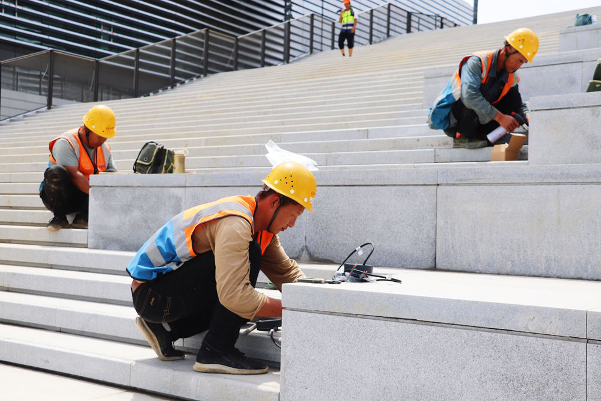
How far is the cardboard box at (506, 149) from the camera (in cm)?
512.5
